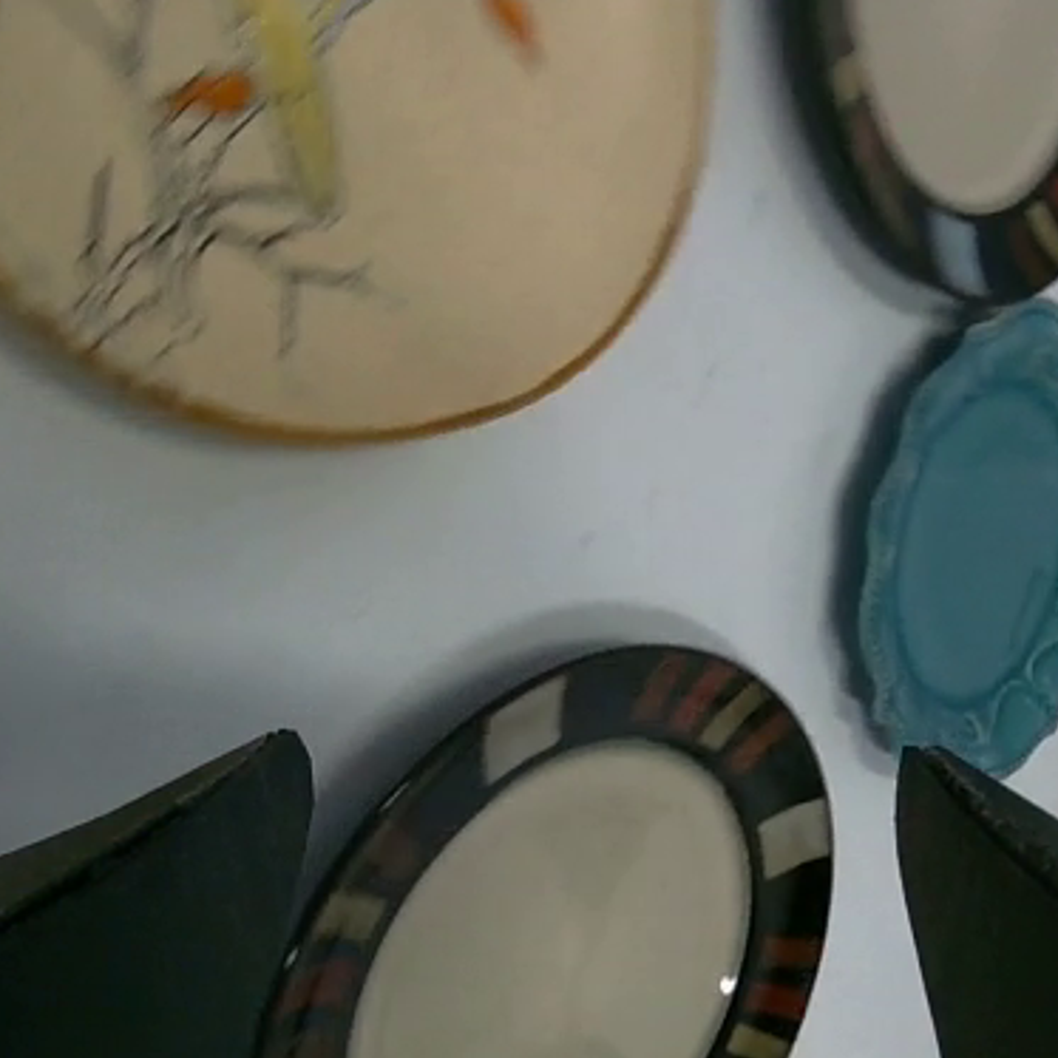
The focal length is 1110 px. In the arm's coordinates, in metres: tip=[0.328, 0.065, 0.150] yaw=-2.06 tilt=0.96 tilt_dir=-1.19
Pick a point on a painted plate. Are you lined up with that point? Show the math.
Painted plate: pixel (279, 168)
Where the gripper would land if lowered straight down: (202, 610)
Gap right in the image ≈ 0.017 m
Gap up in the image ≈ 0.095 m
Image right, in the arm's axes = (cos(yaw), sin(yaw)) = (cos(-2.06), sin(-2.06)) = (-0.470, -0.883)
Image up, in the arm's axes = (-sin(yaw), cos(yaw)) = (0.883, -0.470)
Move = gap right · image right + gap up · image up = 0.017 · (-0.470, -0.883) + 0.095 · (0.883, -0.470) = (0.076, -0.060) m
New position = tip + move = (0.328, 0.065) + (0.076, -0.060) = (0.404, 0.005) m
Distance to move = √(0.076² + (-0.060)²) = 0.097 m
Lined up (within 0.02 m)? 0.097 ≥ 0.02, so no
